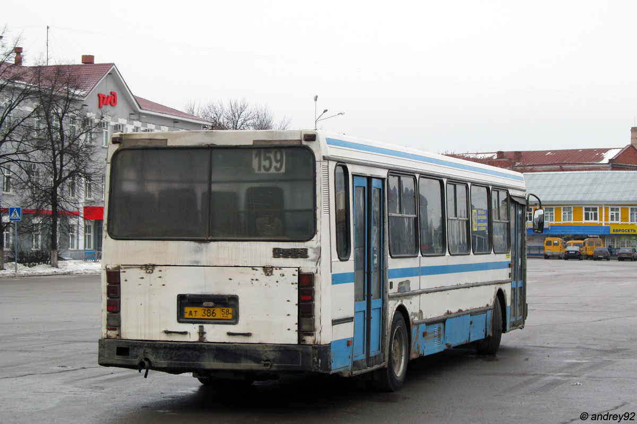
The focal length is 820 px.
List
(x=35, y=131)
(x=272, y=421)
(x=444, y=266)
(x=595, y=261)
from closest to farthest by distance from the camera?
(x=272, y=421), (x=444, y=266), (x=35, y=131), (x=595, y=261)

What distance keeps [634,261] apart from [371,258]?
7503 centimetres

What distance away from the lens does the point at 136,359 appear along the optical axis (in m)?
7.72

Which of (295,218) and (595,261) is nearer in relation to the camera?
(295,218)

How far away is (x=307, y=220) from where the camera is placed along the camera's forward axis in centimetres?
753

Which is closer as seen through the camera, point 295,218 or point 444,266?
point 295,218

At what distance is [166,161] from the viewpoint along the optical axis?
8.00 metres

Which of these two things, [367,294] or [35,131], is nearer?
[367,294]

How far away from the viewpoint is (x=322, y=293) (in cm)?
739

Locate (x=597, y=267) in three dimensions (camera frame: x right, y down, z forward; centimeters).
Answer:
(1931, 384, 5675)

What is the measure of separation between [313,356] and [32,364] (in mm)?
5387

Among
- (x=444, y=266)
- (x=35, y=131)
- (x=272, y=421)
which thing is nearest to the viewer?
(x=272, y=421)

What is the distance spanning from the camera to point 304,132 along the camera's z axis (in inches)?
300

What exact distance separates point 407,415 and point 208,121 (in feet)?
211

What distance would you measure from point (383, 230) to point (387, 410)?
191cm

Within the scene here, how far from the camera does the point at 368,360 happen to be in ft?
27.4

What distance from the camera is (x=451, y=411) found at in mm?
8078

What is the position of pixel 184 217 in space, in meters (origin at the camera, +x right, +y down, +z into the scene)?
(-1.28, 0.05, 7.88)

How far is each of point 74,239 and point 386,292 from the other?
5102cm

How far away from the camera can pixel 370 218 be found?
27.9ft

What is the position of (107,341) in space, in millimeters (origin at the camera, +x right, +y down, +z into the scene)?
(-2013, 1233, 7820)

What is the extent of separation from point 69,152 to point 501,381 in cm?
3453

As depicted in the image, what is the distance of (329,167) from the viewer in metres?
7.70
